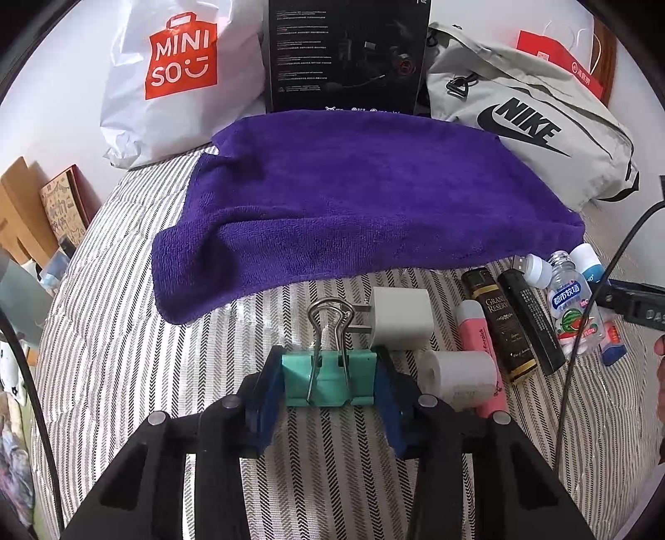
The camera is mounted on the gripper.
Estimate depth: the pink eraser near (478, 332).
=> 0.120m
Could you check if the white paper roll near (459, 380) is closer to the camera than 0.04m? (Y/N)
=> N
Which is farther away in this picture, the white charger plug near (401, 317) or the purple towel near (353, 199)?
=> the purple towel
So is the teal binder clip near (328, 378) further from the camera than 0.3m, would you say? (Y/N)
=> N
How far back from the lens is the striped bedsheet near (124, 353)?
=> 0.116m
distance camera pixel (334, 335)
=> 0.129m
